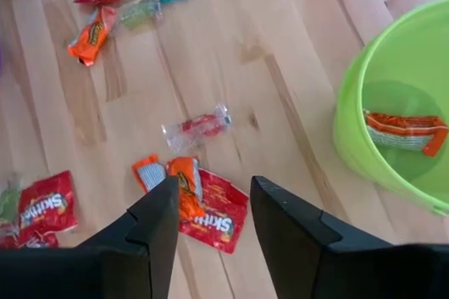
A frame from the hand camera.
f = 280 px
How far away is the round lime-green bucket @ column 413, row 79 from the hand's fingertips in centimetres?
Answer: 28.3
How far from the camera would you say the glossy red packet @ column 218, row 209 is in centimetres?
Answer: 29.7
In the wrist image, what vertical offset does the glossy red packet @ column 218, row 209 have from the end effector's pointing axis in centimetres?
Answer: down 11.4
